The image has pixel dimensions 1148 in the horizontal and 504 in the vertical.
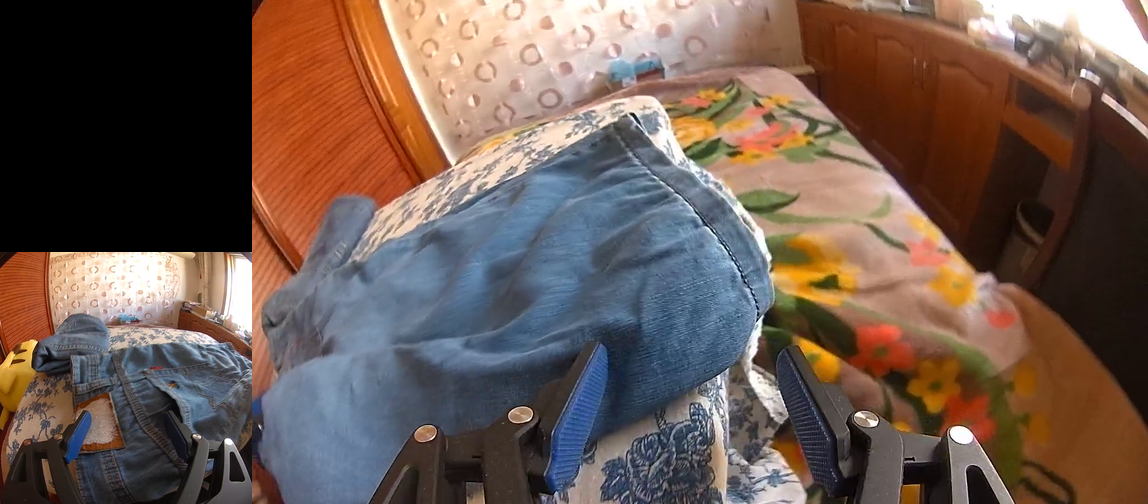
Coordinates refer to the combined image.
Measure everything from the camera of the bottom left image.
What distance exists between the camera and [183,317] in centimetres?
184.9

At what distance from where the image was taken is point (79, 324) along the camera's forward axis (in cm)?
31.9

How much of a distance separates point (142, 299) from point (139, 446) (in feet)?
7.183

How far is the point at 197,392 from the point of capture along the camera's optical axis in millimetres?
146

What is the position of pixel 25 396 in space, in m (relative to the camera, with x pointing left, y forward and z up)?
(0.189, 0.164, -0.034)

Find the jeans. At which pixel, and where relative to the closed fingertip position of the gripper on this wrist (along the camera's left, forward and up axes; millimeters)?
(167, 384), offset (-56, 28, 30)

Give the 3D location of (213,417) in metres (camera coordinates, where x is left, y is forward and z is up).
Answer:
(-0.101, 0.104, -0.045)

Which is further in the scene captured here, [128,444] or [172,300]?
[172,300]

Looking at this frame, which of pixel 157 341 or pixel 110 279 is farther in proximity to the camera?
pixel 110 279

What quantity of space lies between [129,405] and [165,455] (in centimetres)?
6.8

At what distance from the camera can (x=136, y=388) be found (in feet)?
0.499

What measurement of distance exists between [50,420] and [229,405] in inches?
9.66

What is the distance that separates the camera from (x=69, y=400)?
16.9 cm

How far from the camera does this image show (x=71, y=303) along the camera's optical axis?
157.1cm

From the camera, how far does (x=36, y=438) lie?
11.3 cm

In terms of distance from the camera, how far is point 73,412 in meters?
0.153

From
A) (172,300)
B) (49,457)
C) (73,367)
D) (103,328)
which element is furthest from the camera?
(172,300)

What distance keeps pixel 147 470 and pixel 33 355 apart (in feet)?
0.782
